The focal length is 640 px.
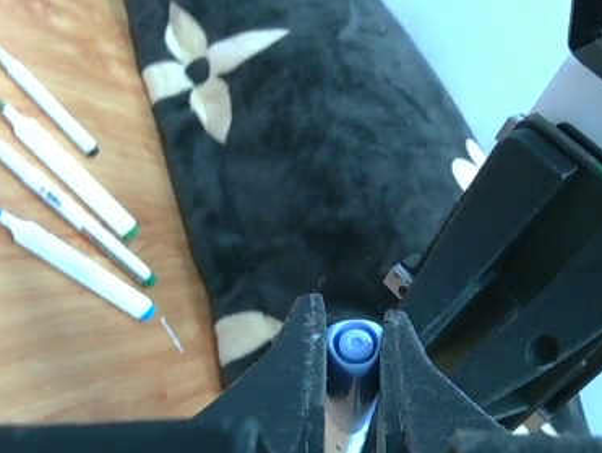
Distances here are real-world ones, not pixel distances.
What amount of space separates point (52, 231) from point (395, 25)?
0.380m

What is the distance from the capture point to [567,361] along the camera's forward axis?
0.182 m

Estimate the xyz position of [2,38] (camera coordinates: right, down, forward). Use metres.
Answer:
(-0.187, -0.118, 0.417)

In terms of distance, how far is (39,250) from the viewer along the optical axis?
345mm

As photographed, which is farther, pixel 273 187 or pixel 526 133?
pixel 273 187

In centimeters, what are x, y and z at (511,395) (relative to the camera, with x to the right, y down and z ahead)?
(6.7, 5.4, 19.5)

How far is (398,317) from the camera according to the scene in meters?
0.131

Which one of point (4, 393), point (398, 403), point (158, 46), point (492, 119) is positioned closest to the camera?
point (398, 403)

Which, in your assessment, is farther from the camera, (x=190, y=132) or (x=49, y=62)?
(x=190, y=132)

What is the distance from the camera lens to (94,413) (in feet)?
1.074

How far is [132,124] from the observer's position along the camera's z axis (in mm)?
506

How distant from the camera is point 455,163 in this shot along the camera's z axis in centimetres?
50.6

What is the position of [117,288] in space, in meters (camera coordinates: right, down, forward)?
(-0.105, 0.036, 0.376)

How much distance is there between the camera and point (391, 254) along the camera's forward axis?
0.429m

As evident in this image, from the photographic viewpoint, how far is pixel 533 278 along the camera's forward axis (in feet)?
0.603

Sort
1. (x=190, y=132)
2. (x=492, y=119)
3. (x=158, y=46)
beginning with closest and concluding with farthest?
(x=190, y=132) → (x=158, y=46) → (x=492, y=119)

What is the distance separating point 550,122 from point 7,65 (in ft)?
1.114

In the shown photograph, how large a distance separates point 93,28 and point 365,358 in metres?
0.483

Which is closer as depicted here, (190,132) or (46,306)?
(46,306)

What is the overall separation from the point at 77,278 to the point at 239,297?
4.96 inches

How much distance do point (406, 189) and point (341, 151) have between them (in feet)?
0.180

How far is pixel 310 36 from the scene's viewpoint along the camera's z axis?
1.684 ft

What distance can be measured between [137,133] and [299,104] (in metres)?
0.128
